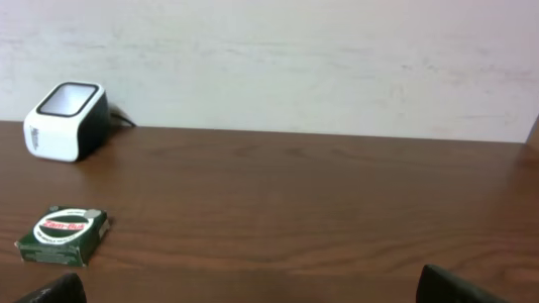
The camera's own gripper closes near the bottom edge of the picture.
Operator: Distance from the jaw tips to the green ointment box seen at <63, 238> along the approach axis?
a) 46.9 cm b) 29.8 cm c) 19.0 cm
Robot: c)
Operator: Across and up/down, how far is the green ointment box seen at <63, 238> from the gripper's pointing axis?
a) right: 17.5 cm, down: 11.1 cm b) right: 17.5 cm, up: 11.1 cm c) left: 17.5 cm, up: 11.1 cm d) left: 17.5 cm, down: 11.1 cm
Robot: d)
